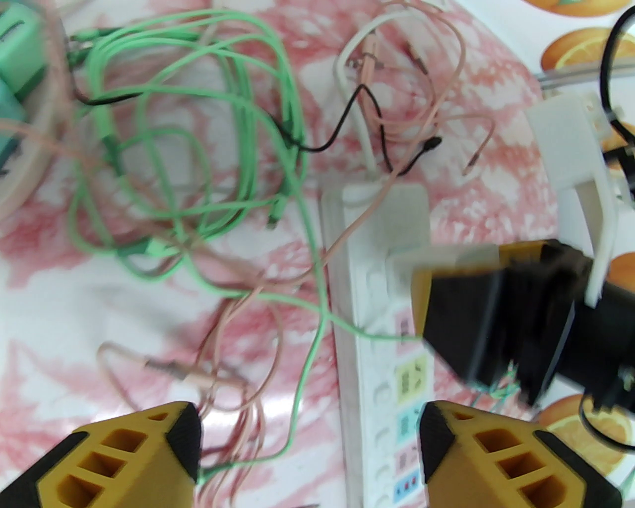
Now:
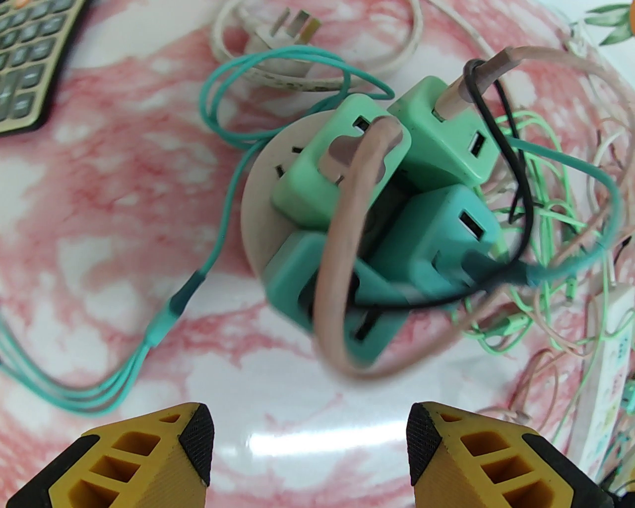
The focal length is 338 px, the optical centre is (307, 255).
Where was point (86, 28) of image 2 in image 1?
out of view
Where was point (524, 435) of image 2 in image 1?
on the gripper
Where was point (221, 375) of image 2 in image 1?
out of view
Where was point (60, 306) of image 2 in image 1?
out of view
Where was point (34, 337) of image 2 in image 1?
out of view
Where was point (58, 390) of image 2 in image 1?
out of view
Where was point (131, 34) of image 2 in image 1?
out of view
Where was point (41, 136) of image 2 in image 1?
out of view
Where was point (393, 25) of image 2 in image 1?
out of view
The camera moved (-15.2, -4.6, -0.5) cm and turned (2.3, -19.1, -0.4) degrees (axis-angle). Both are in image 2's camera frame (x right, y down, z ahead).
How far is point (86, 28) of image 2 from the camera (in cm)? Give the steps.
In image 1: out of view, so can't triangulate
Depth by eye ≈ 13.8 cm
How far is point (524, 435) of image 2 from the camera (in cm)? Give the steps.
In image 1: it moves with the camera, so can't triangulate
Depth by eye ≈ 5.7 cm
